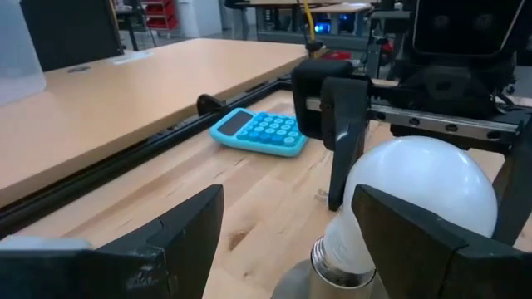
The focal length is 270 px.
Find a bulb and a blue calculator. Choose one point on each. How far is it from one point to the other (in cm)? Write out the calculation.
Bulb: pixel (416, 166), depth ≈ 10.9 cm
Blue calculator: pixel (263, 132), depth ≈ 43.3 cm
Offset in the image plane ≈ 7.8 cm
Depth offset = 43.3 − 10.9 = 32.4 cm
Distance = √(offset in the image plane² + depth offset²) = √(7.8² + 32.4²) = 33.3 cm
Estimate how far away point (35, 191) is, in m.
0.359
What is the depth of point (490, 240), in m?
0.063
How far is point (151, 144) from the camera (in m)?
0.447
